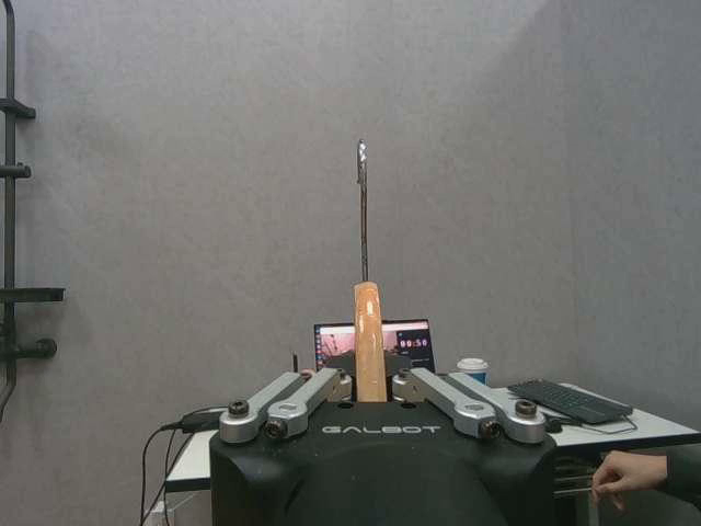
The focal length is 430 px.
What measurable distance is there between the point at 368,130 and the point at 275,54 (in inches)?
15.71

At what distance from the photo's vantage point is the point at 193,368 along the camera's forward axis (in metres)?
1.338

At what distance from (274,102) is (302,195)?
32.3 centimetres

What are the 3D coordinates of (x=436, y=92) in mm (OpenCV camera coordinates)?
(317, -605, 1483)

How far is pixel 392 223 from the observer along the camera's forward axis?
144.2 cm

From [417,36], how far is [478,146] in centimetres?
43.6

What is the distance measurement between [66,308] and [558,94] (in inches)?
71.23

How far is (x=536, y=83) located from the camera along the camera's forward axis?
1534mm

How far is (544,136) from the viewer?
1.529m

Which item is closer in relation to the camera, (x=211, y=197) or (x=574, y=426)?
(x=574, y=426)

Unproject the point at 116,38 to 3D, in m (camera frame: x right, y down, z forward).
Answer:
(-0.729, -0.726, 1.351)

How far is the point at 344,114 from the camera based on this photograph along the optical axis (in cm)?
143.7

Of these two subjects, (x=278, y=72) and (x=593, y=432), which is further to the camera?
(x=278, y=72)

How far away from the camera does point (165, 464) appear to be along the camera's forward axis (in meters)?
1.233

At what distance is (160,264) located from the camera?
1.339 meters

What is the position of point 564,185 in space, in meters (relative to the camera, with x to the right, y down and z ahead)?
(0.789, -0.290, 1.532)

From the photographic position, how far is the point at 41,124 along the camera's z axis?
1.311 metres

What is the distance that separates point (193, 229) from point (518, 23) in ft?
4.458

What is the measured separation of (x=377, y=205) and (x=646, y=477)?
3.220ft

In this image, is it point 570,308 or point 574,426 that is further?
point 570,308

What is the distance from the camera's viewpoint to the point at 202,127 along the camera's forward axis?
137.4 cm
